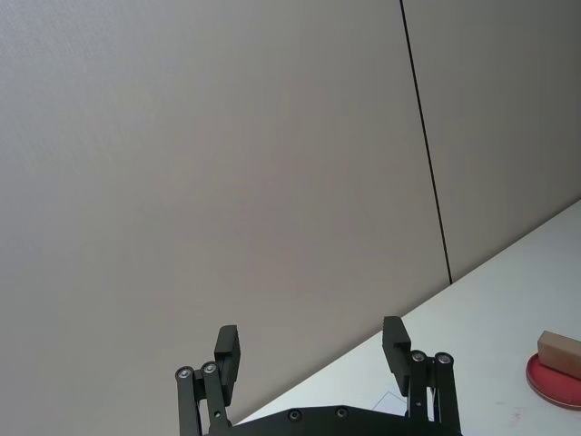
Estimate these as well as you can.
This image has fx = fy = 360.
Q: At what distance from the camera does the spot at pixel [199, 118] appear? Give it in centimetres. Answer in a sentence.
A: The z-distance from the camera to the spot at pixel [199, 118] is 33.5 cm.
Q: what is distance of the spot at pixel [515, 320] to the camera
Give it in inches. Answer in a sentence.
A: The spot at pixel [515, 320] appears at a camera distance of 16.3 in.
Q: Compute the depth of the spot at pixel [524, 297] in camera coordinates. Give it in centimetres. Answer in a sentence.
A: From where the picture was taken, the spot at pixel [524, 297] is about 44.5 cm away.
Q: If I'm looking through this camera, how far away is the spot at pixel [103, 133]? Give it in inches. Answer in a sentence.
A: The distance between the lens and the spot at pixel [103, 133] is 11.9 in.
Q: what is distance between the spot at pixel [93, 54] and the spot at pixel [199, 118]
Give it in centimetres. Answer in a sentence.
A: A string stretched from the spot at pixel [93, 54] to the spot at pixel [199, 118] would measure 9.8 cm.
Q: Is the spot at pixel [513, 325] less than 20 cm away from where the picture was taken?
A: no
